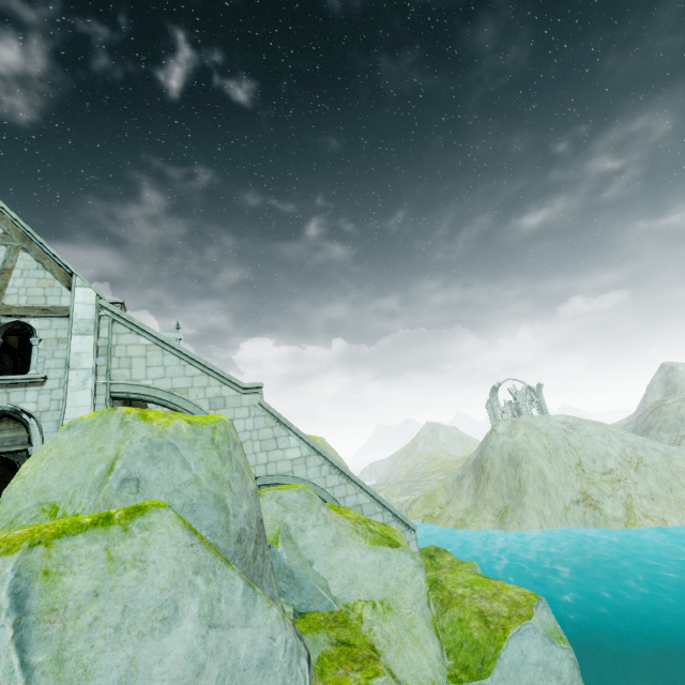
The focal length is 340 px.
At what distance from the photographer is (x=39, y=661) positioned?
256 cm

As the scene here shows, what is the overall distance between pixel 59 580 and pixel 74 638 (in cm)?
46

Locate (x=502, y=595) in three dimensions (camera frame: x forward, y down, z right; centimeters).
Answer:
(849, 628, 397)

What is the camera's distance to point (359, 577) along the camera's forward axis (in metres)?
8.25

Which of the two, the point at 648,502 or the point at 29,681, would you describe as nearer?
the point at 29,681

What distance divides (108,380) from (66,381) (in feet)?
3.20

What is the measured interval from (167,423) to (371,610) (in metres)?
6.37

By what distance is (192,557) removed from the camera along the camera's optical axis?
11.6 feet

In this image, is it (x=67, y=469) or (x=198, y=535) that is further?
(x=67, y=469)

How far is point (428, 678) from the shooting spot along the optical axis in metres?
6.88

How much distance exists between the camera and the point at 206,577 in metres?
3.52

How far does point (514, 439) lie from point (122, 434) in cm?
3452

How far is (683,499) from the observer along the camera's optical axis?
24656 mm

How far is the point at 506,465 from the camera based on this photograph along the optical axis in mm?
31484

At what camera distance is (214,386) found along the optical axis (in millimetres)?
11250

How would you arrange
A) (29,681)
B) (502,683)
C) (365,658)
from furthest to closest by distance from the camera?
(502,683) > (365,658) > (29,681)

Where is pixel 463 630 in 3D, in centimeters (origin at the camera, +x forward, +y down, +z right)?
(782, 658, 277)

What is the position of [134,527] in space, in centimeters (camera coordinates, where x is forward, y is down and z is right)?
(345, 186, -209)

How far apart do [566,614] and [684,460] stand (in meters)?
15.6

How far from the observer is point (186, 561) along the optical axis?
3.48 meters

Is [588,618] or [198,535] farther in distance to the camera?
[588,618]

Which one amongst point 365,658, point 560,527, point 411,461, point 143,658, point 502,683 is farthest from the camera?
point 411,461

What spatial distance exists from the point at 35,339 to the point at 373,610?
1148cm
